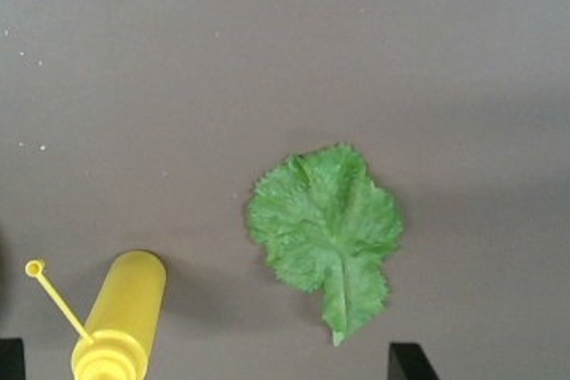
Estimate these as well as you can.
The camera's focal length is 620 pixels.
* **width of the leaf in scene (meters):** 0.11
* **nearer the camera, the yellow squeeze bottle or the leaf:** yellow squeeze bottle
